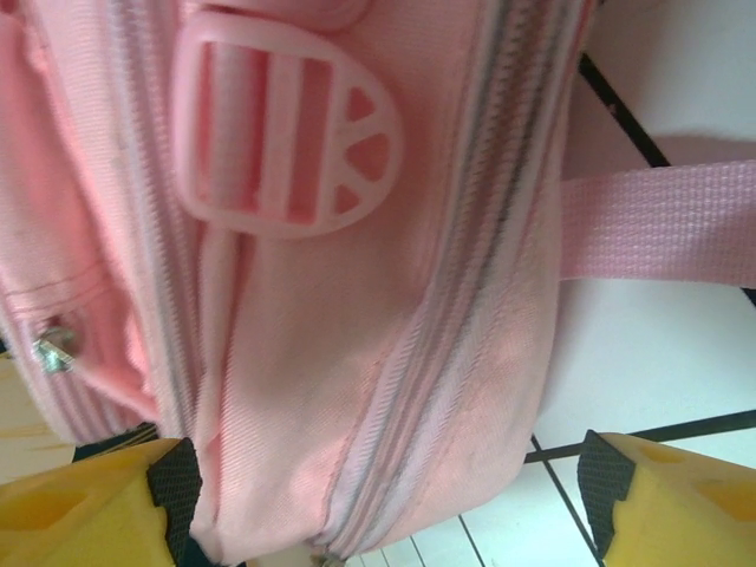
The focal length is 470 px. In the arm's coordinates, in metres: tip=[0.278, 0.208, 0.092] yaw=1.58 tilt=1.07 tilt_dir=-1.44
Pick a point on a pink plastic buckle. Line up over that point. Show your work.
Pink plastic buckle: pixel (284, 130)
Going straight down, the gripper lands at: (644, 335)
Offset right in the image ≈ -0.027 m
Offset up in the image ≈ 0.059 m
Image right, in the arm's axes = (cos(yaw), sin(yaw)) = (cos(1.58), sin(1.58)) = (-0.009, 1.000)
Image up, in the arm's axes = (-sin(yaw), cos(yaw)) = (-1.000, -0.009)
Move = offset right × image right + offset up × image up = -0.027 × (-0.009, 1.000) + 0.059 × (-1.000, -0.009) = (-0.059, -0.028) m
Target = tip + move = (0.278, 0.208) + (-0.059, -0.028) = (0.219, 0.180) m
Distance to move = √((-0.059)² + (-0.028)²) = 0.065 m
Lined up to begin with (within 0.02 m)? 0.065 ≥ 0.02, so no
